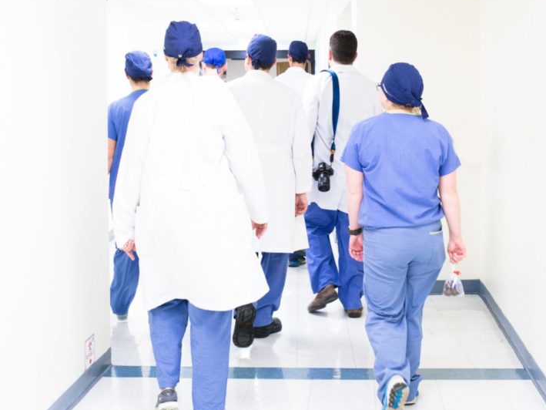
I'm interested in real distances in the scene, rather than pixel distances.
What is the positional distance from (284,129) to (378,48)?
3.89ft

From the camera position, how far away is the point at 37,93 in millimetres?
2786

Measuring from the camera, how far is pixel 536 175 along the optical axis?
3373 millimetres

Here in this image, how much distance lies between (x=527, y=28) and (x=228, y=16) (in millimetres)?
6979

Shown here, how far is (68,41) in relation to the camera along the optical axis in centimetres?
311

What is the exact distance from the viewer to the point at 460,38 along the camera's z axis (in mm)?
4788

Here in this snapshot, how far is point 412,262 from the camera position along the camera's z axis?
2.93m

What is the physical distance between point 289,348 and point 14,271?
168cm

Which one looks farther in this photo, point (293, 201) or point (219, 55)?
point (219, 55)

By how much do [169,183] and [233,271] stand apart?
384mm

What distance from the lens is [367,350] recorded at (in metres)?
3.88

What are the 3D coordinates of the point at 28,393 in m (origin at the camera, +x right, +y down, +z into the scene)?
(-0.81, 0.63, 2.71)

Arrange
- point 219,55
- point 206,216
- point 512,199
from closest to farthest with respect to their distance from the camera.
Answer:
point 206,216
point 512,199
point 219,55

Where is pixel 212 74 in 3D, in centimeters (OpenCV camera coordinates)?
(-36, -78, 486)

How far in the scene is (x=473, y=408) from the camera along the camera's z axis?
311 centimetres

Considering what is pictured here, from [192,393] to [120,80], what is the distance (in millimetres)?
5695

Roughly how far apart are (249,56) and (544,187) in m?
1.54

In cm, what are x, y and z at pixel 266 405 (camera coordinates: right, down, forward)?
(-2, 78, 317)

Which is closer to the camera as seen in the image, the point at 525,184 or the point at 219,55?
the point at 525,184

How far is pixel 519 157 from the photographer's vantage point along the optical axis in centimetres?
378

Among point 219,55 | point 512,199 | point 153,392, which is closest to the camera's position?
point 153,392

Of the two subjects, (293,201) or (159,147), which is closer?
(159,147)

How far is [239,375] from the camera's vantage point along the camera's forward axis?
352cm
